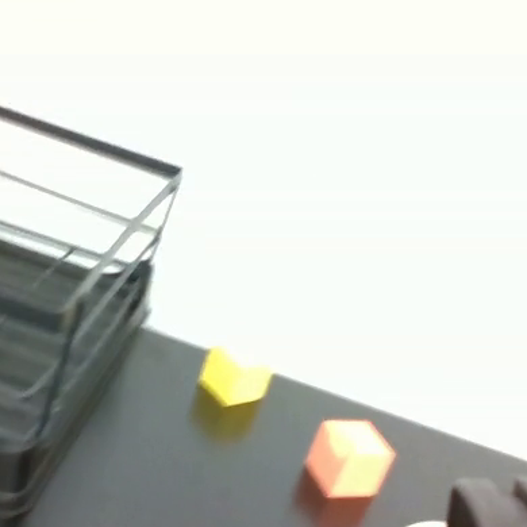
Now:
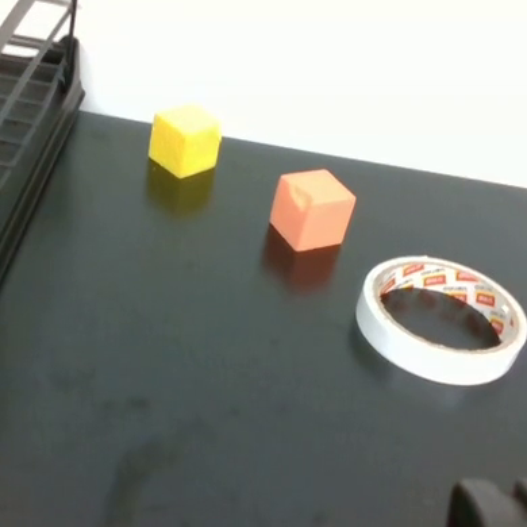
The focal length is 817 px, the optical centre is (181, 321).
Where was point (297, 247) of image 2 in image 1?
[330, 493]
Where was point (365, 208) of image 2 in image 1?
[402, 466]
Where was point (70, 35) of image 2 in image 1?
[148, 261]
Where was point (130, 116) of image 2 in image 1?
[187, 339]
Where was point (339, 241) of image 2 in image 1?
[372, 493]
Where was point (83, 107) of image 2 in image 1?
[145, 323]
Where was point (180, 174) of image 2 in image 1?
[227, 402]
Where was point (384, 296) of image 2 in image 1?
out of view
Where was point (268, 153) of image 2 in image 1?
[313, 395]
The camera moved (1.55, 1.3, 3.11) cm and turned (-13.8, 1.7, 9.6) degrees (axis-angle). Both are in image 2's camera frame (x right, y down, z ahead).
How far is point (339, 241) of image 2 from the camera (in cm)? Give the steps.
Same point in image 1: (372, 493)
Lens distortion: small
With the camera's turn undone = (372, 493) rotated by (13.8, -1.7, -9.6) degrees = (353, 263)
Parallax in y = 263 - 241 = 22 px
Pixels from centre = 263 - 321 = -58 px
Depth = (focal length * move down - pixels from centre * move ahead) / parallax = (817 * 1.3 - (-58) * 3.11) / 22 = (1062.1 - (-180.38)) / 22 = 1242.48 / 22 = 56.5 cm
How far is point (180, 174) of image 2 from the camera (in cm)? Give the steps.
Same point in image 1: (227, 402)
Lens distortion: small
With the camera's turn undone = (227, 402) rotated by (13.8, -1.7, -9.6) degrees = (199, 198)
Parallax in y = 198 - 174 = 24 px
Pixels from centre = 198 - 321 = -123 px
Depth = (focal length * move down - pixels from centre * move ahead) / parallax = (817 * 1.3 - (-123) * 3.11) / 24 = (1062.1 - (-382.53)) / 24 = 1444.63 / 24 = 60.2 cm
